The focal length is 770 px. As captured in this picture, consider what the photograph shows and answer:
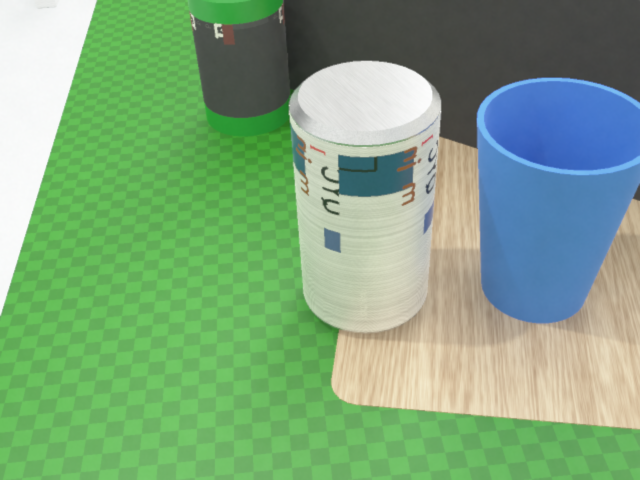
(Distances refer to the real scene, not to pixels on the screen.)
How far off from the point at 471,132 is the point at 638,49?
122 millimetres

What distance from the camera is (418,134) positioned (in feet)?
1.033

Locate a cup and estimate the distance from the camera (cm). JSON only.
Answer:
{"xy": [549, 207], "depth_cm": 33.0}

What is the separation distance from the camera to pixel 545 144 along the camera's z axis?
389mm

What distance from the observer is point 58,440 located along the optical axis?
0.350 metres

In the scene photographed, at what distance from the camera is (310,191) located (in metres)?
0.339

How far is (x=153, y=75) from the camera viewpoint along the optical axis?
0.599 metres

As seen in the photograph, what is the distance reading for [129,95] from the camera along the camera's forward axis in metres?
0.578

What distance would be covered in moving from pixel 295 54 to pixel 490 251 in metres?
0.245

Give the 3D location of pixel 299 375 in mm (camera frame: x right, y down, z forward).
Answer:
(-10, 66, 372)

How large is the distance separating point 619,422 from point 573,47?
0.680 ft

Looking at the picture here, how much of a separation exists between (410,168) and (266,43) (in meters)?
0.206

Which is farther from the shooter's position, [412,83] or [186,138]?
[186,138]

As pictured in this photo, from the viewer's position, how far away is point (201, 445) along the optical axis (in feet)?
1.131

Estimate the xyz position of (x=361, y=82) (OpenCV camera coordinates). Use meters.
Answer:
(0.018, -0.070, 0.338)

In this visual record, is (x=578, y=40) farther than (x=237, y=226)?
No

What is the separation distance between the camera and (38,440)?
1.150 feet

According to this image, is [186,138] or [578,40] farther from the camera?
[186,138]
